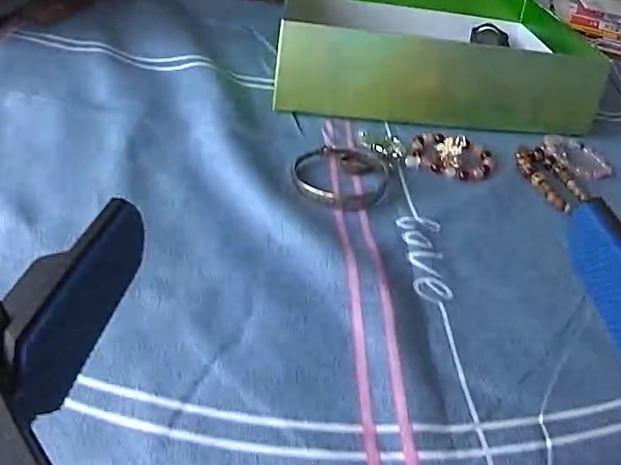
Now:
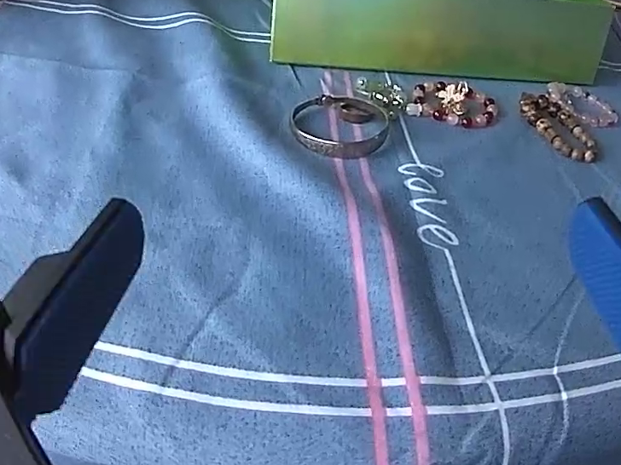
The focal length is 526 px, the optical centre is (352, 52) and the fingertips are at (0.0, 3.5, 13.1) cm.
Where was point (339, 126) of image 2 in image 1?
[340, 178]
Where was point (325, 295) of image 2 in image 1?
[324, 345]
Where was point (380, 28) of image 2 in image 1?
[381, 78]
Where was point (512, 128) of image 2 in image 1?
[507, 181]
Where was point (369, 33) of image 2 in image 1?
[371, 83]
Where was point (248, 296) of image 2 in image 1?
[251, 345]
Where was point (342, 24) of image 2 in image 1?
[345, 73]
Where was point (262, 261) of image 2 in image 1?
[264, 311]
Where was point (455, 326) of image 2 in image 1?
[447, 376]
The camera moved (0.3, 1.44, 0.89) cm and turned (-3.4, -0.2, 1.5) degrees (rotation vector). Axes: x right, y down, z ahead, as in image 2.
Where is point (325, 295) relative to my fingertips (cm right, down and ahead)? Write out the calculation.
In image 1: (324, 345)
Lens distortion: too large to triangulate
Depth by eye ≈ 20.1 cm
Right of the camera ≈ -1.1 cm
Down from the camera ≈ 10.1 cm
Offset = (right, down, depth) − fingertips = (-1.1, 10.1, 20.1) − (0.0, 3.5, 13.1) = (-1.1, 6.6, 7.0) cm
Between the fingers? no
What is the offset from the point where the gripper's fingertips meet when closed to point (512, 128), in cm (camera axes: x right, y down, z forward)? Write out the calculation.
In image 1: (507, 181)
Lens distortion: too large to triangulate
Depth by eye ≈ 34.5 cm
Right of the camera ≈ 10.9 cm
Down from the camera ≈ 5.2 cm
Offset = (right, down, depth) − fingertips = (10.9, 5.2, 34.5) − (0.0, 3.5, 13.1) = (10.9, 1.7, 21.4) cm
Between the fingers? no
